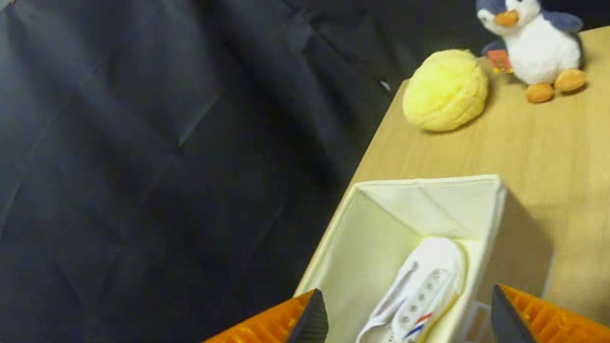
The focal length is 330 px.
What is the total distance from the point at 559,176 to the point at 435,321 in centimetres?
25.0

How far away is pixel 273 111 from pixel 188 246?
0.534 meters

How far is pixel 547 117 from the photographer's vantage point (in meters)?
0.370

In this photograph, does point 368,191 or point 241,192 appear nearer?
point 368,191

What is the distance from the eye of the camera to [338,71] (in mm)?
1022

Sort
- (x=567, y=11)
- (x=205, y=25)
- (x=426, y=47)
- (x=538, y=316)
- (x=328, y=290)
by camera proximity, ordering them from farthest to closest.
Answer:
(x=205, y=25), (x=426, y=47), (x=567, y=11), (x=328, y=290), (x=538, y=316)

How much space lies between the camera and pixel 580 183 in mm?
283

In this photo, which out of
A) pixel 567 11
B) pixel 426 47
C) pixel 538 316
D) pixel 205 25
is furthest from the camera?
pixel 205 25

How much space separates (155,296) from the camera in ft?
2.805

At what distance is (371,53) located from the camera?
95.9 centimetres

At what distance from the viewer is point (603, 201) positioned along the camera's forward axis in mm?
247

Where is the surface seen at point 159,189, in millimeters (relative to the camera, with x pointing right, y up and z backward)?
(-429, -61, -902)

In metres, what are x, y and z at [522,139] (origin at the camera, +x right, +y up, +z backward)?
(0.300, 0.052, -0.390)

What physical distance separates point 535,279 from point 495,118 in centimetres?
31.9

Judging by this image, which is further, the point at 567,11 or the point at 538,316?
the point at 567,11

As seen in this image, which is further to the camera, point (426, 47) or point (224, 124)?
point (224, 124)

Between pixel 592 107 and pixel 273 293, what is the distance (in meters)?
1.007

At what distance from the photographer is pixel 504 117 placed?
0.440m

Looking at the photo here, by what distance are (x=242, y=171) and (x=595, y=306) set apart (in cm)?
93.1

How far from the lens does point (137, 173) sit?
0.878 meters

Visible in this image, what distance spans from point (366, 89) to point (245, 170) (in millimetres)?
486

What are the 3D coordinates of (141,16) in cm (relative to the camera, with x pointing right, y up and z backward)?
(-58.0, 54.2, -87.6)

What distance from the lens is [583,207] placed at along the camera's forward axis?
26.7cm
